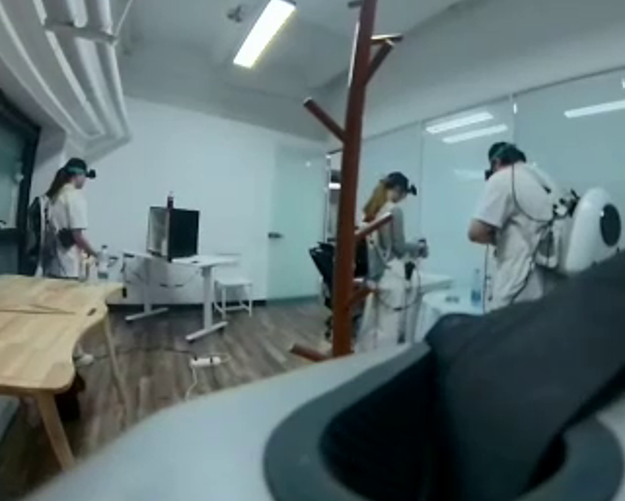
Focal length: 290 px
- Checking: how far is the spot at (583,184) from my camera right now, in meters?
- roughly 1.49 m
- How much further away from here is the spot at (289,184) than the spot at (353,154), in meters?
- roughly 4.10 m
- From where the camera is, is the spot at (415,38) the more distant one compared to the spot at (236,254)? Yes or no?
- no
